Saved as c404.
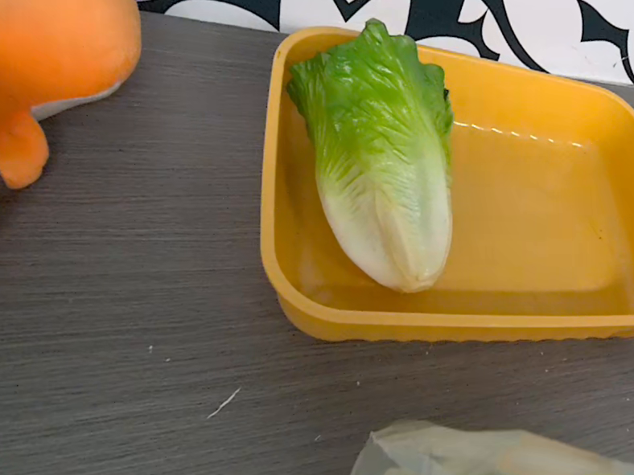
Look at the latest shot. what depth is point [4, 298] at Around 40.3 centimetres.
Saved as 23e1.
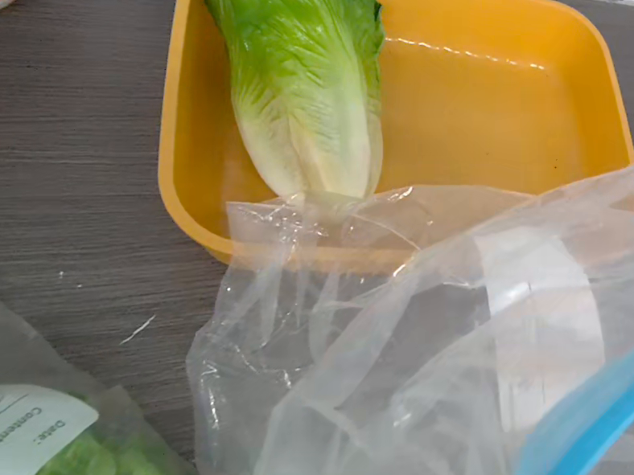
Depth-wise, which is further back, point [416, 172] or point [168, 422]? Point [416, 172] is deeper.
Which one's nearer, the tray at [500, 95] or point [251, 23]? Pretty sure it's point [251, 23].
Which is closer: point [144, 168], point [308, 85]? Point [308, 85] sits closer.
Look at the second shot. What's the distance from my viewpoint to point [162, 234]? 42.8 centimetres, roughly.
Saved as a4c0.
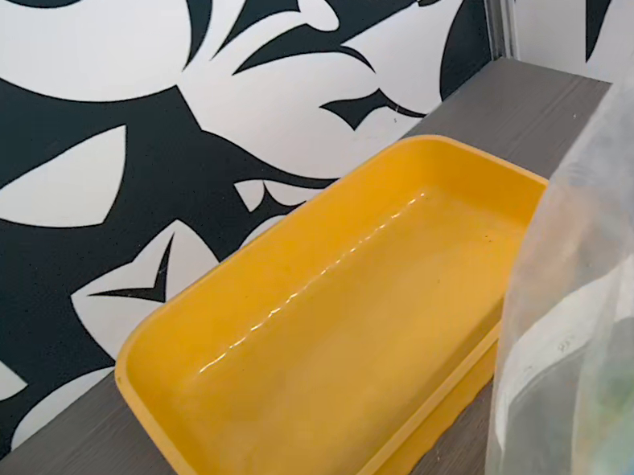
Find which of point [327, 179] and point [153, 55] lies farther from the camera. Point [327, 179], it's more distant.
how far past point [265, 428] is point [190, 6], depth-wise It's 9.2 centimetres deeper.
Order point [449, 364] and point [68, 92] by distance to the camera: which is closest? Point [449, 364] sits closer.
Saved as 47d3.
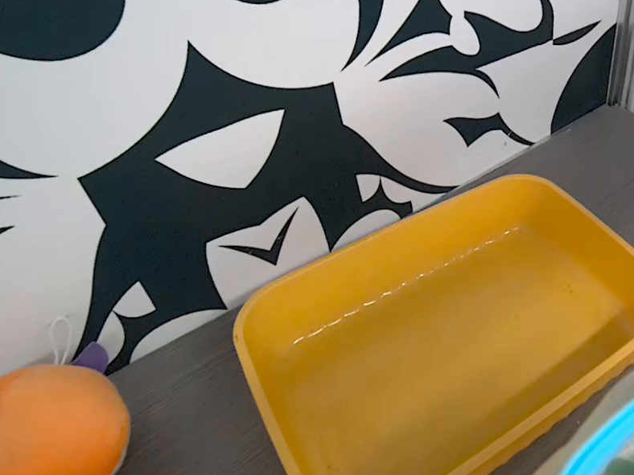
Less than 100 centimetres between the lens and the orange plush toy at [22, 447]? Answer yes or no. yes
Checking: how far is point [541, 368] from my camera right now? Point [541, 368] sits about 46.9 centimetres away.
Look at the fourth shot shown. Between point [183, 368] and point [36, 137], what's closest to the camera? Point [36, 137].
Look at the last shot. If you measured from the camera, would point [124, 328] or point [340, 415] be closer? Point [340, 415] is closer.
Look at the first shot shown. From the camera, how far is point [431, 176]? Roughly 36.3 centimetres.
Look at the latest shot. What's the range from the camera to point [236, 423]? 52.6 centimetres or so.
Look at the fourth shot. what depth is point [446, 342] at 51.5 centimetres, roughly.
